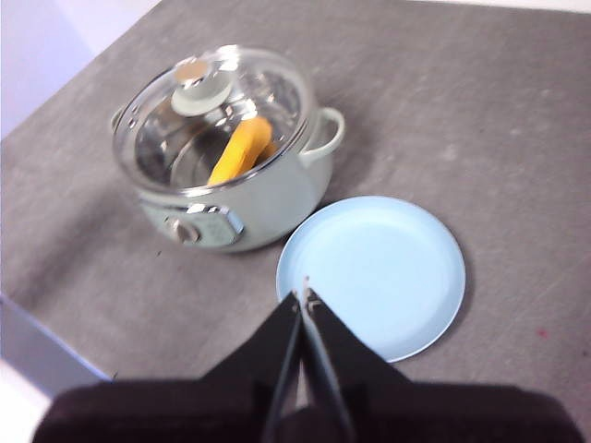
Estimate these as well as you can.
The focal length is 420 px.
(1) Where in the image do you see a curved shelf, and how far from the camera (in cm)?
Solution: No curved shelf in view, so I can't say.
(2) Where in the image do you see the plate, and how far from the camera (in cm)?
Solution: (x=374, y=273), 46.3 centimetres
